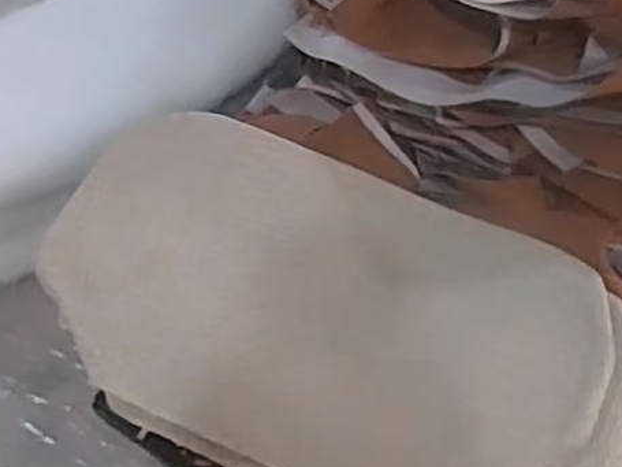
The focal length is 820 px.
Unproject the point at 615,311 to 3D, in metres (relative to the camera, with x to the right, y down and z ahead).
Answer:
(0.238, 0.061, 0.624)

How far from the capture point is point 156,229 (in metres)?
0.709

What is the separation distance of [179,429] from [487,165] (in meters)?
0.352

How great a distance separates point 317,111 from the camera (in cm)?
78.3

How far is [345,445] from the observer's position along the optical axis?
0.617 meters

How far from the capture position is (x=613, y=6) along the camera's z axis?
579mm

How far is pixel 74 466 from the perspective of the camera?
0.715 meters

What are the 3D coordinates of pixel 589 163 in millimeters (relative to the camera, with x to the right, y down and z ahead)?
(232, -58, 660)

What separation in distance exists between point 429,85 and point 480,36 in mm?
63

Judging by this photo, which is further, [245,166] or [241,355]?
[245,166]

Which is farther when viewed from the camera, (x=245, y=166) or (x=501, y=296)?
(x=245, y=166)

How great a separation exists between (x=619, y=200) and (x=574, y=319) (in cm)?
12.0

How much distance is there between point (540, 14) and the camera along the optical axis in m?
0.604

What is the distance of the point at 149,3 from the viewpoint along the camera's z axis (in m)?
0.880

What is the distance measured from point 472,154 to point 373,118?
9.9cm

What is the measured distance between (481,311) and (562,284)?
68 mm

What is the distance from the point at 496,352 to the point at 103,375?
12.00 inches

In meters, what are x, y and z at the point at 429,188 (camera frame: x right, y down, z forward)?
(0.118, -0.045, 0.800)

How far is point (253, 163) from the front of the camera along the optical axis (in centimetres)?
74.3

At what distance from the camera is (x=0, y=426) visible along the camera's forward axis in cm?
75.3
